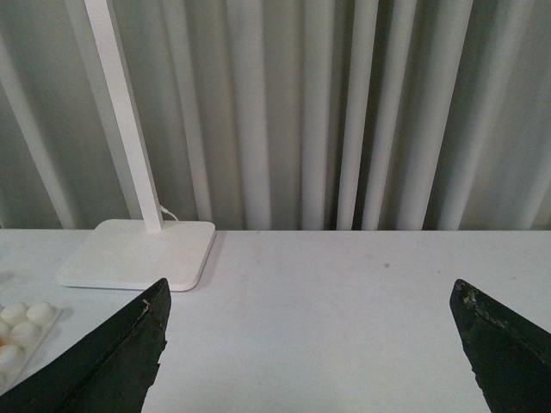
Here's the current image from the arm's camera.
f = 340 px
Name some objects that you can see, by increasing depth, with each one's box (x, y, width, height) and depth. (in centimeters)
1. white egg tray: [0, 303, 62, 93], 38.0 cm
2. white egg: [10, 321, 30, 27], 38.6 cm
3. white egg: [0, 320, 11, 21], 38.8 cm
4. white egg: [0, 302, 28, 25], 40.5 cm
5. white egg: [27, 302, 28, 24], 41.4 cm
6. white desk lamp: [56, 0, 158, 291], 51.2 cm

